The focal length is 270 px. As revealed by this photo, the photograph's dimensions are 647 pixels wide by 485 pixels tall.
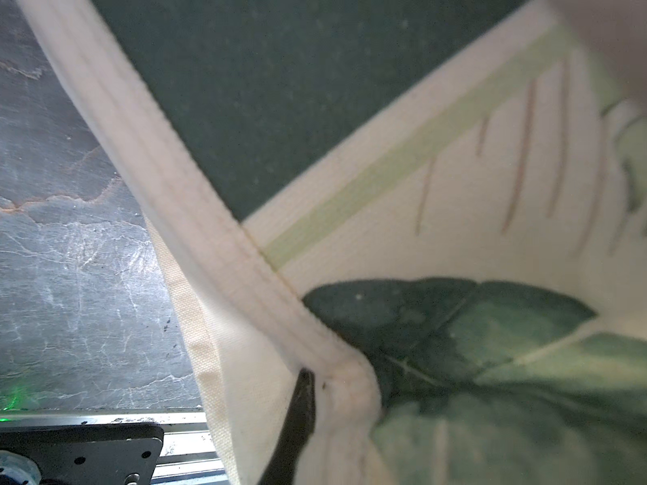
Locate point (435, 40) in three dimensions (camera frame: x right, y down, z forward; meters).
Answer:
(0.022, -0.037, 0.053)

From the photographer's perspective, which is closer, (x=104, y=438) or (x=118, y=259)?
(x=118, y=259)

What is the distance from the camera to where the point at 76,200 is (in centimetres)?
15.1

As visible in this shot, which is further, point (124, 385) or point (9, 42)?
point (124, 385)

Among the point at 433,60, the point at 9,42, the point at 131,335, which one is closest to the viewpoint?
the point at 433,60

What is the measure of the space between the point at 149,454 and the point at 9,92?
237 mm

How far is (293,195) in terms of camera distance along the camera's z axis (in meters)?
0.060

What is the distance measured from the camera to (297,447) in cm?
6.5

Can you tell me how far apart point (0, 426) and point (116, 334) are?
0.263ft

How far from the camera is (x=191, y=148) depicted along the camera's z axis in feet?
0.190

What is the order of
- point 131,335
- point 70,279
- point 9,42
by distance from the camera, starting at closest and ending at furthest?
1. point 9,42
2. point 70,279
3. point 131,335

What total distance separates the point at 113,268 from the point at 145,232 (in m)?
0.029

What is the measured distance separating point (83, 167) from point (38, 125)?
0.082 feet

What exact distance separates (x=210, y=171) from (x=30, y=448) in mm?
241

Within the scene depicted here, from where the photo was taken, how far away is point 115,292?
0.571ft

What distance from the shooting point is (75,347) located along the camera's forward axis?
0.174m

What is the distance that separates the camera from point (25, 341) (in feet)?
0.529

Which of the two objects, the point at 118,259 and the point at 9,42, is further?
the point at 118,259

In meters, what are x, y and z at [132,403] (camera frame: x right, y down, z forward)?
(-0.142, 0.112, 0.202)

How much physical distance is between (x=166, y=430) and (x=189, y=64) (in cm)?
26.2

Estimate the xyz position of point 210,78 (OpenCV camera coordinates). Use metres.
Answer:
(-0.023, -0.032, 0.055)

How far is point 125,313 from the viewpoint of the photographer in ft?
0.593

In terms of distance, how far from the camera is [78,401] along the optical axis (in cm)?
18.5
